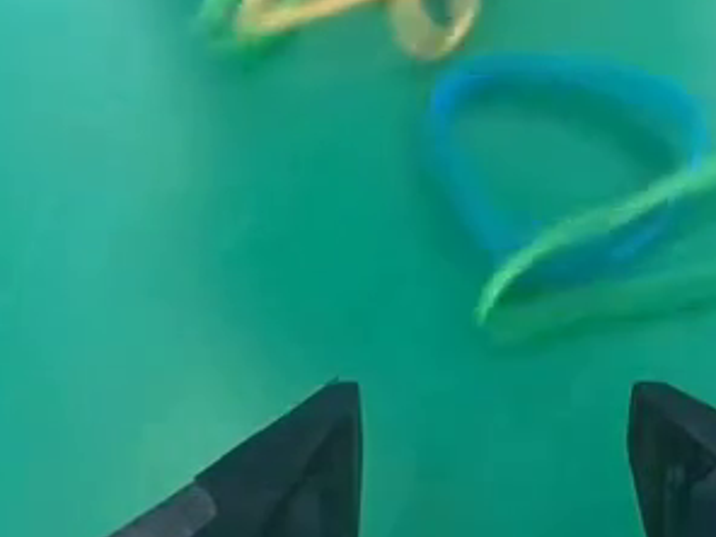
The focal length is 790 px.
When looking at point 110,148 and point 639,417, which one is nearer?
point 639,417

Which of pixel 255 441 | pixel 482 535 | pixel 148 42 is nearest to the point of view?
pixel 255 441

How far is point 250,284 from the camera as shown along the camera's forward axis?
169mm

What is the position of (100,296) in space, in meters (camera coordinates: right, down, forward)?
(-0.054, 0.006, 0.171)

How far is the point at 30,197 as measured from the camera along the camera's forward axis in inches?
7.30

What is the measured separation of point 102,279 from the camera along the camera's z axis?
173mm

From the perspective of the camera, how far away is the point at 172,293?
0.17 m

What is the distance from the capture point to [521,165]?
178 mm

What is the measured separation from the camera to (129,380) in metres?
0.16

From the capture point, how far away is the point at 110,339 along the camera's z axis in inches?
6.51

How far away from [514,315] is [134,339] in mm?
78

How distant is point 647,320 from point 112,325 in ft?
0.36

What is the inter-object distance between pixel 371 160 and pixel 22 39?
0.10 m

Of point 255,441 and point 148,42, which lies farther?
point 148,42

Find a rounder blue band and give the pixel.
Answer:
[557,129]

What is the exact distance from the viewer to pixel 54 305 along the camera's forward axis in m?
0.17

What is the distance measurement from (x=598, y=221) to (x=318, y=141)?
0.221 feet

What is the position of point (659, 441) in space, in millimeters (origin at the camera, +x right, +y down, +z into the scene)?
(36, 21, 91)
